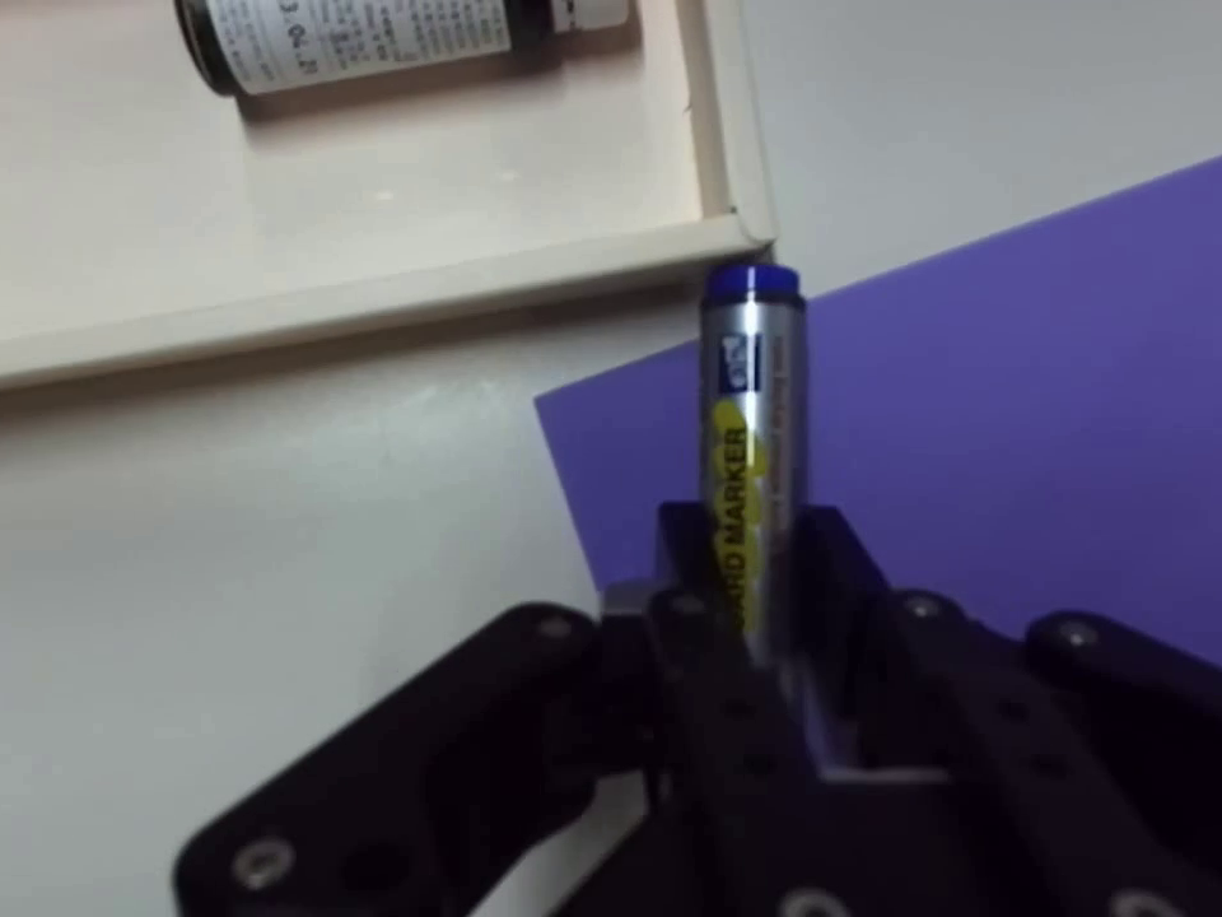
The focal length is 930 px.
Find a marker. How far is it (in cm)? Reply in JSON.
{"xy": [754, 345], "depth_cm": 15.5}
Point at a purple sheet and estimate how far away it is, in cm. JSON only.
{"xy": [1105, 390], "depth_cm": 18.3}
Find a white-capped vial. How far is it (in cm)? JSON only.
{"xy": [273, 46], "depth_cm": 16.3}
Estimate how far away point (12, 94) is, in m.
0.18
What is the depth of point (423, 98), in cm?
18.2
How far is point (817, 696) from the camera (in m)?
0.16
